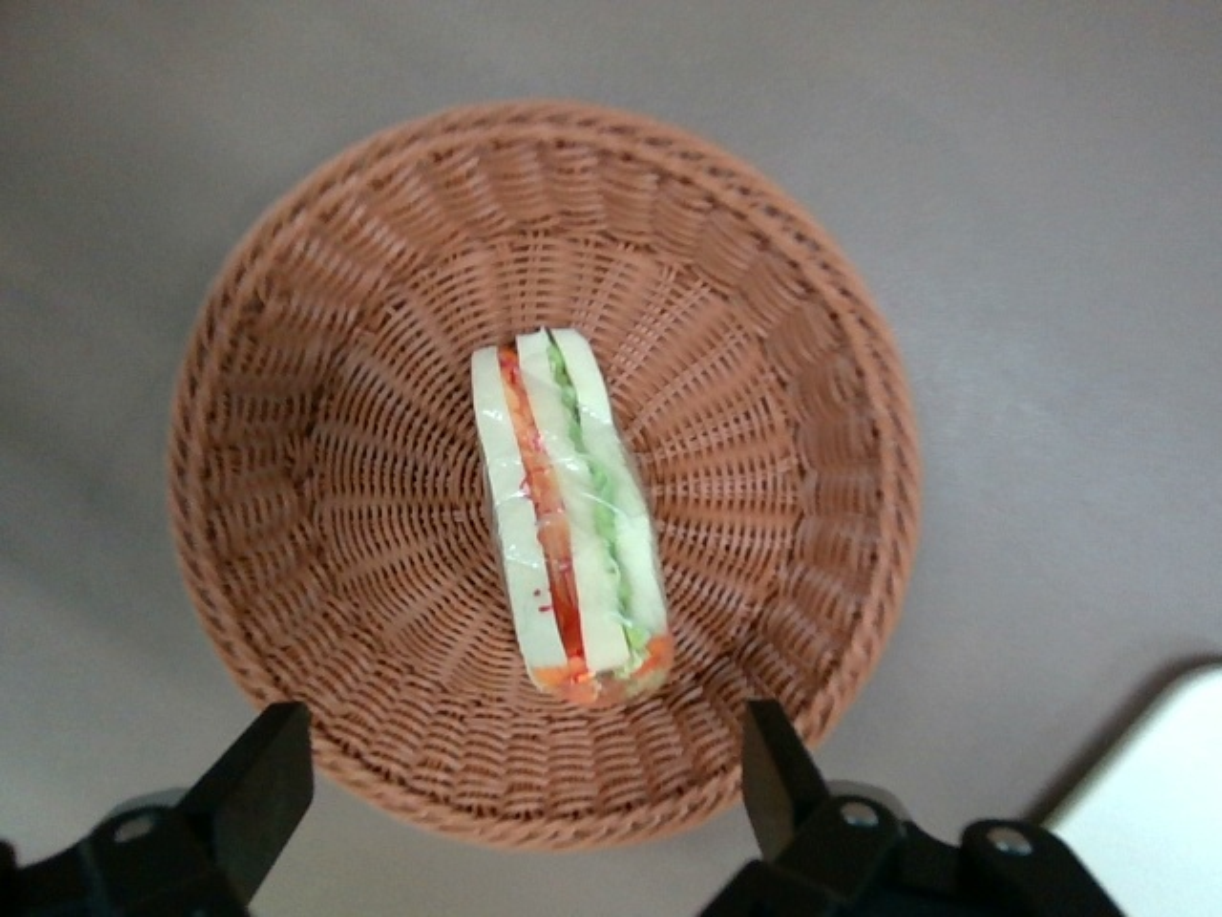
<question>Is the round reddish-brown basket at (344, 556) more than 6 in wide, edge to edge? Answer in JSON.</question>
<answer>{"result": true}</answer>
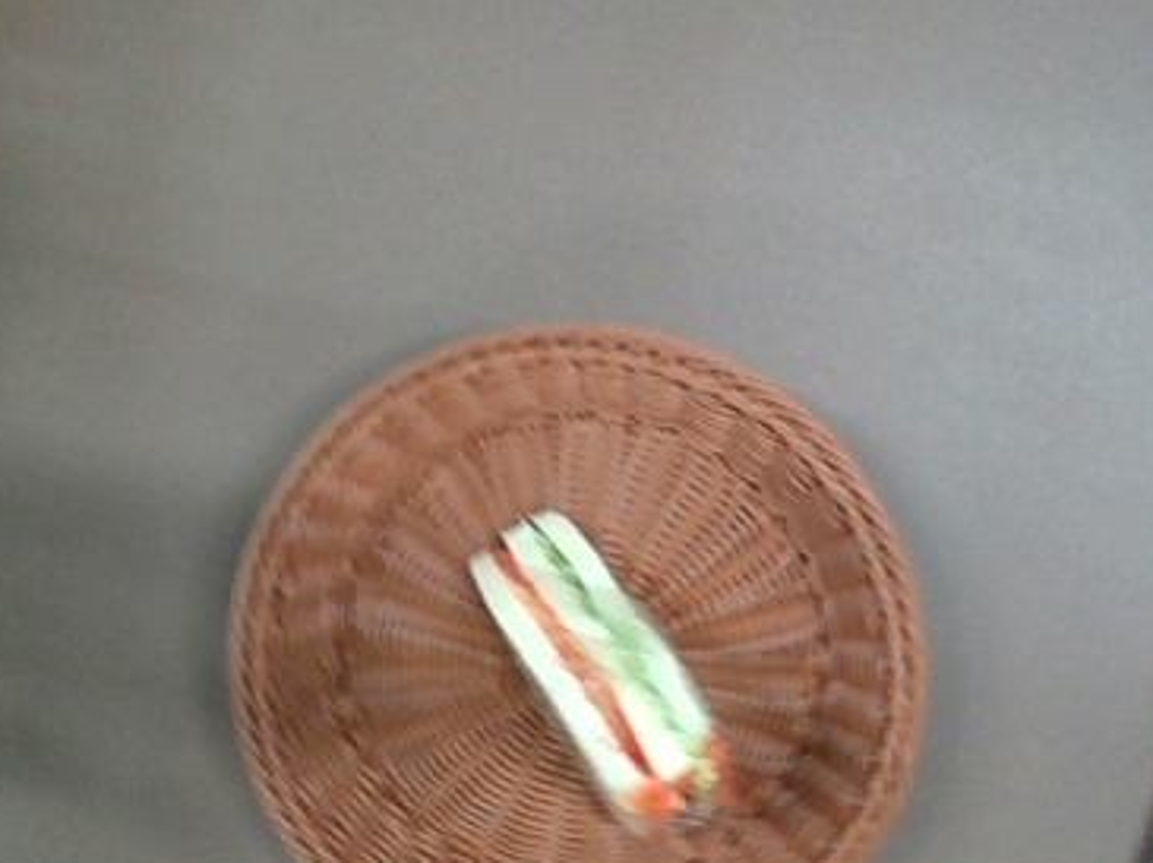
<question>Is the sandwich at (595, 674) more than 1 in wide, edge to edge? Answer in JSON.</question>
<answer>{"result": true}</answer>
